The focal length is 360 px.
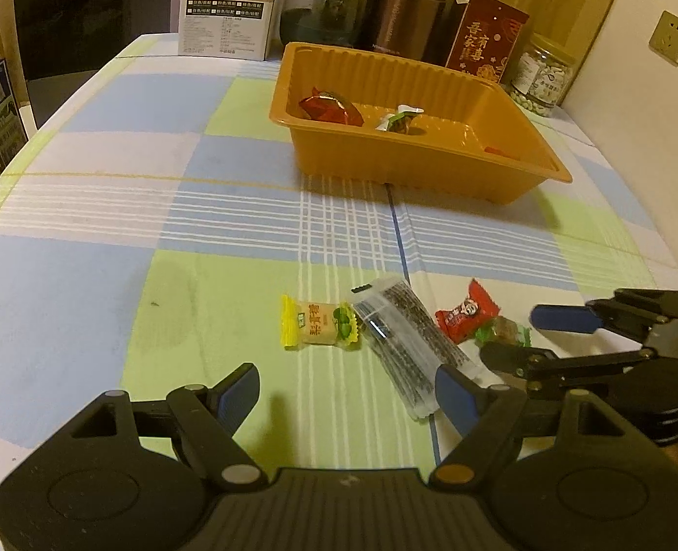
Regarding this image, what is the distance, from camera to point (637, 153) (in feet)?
1.47

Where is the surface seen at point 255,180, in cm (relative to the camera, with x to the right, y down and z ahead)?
(-6.8, -7.8, 28.7)

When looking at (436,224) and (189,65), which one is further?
(189,65)

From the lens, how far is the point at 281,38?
18.25 inches

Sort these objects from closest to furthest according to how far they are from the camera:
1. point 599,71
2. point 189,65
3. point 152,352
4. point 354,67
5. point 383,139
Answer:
1. point 152,352
2. point 383,139
3. point 354,67
4. point 189,65
5. point 599,71

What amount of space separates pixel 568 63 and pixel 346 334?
609 millimetres

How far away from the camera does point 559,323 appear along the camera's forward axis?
225 mm

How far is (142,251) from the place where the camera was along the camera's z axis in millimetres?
223

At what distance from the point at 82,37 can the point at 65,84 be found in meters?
0.13

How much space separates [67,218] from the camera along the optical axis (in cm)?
22.4

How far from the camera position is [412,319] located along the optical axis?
207 mm

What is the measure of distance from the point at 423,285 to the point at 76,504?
239 millimetres

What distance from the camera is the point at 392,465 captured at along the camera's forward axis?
0.17m

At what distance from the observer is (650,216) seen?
0.43 m

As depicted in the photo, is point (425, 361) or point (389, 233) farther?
point (389, 233)

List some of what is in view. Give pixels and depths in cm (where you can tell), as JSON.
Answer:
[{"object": "clear black-speckled packet", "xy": [401, 339]}, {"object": "metal canister", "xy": [406, 15], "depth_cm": 42.4}, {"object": "yellow candy", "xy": [319, 324], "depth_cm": 20.6}, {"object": "nut jar", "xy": [544, 77], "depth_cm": 48.9}, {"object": "green-wrapped candy", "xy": [502, 332], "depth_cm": 21.7}, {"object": "orange tray", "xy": [519, 187], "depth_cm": 30.4}]

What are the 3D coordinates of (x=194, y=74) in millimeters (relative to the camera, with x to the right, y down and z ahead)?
(-186, -258, 392)

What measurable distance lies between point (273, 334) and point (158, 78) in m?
0.38
